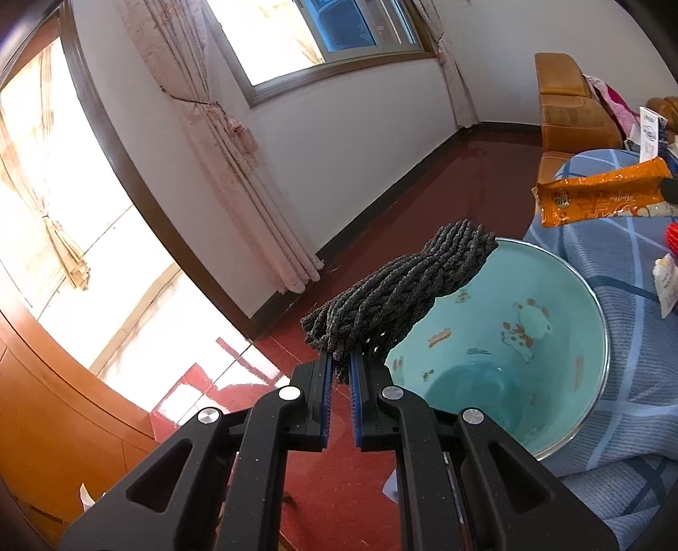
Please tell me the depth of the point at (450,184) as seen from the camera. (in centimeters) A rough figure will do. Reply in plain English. About 158 cm from the camera.
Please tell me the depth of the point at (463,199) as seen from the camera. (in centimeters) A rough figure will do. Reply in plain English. About 139 cm from the camera.
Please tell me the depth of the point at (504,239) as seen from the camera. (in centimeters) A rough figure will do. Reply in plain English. About 23 cm from the camera.
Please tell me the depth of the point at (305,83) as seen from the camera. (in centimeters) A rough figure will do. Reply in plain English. About 96 cm from the camera.
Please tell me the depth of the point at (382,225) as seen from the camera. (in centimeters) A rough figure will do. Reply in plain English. About 148 cm from the camera.
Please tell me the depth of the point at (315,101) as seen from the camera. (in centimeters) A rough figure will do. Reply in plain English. About 103 cm from the camera.
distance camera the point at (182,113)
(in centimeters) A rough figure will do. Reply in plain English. 63 cm from the camera.
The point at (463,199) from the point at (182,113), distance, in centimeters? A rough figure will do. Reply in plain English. Roughly 148 cm in a straight line.
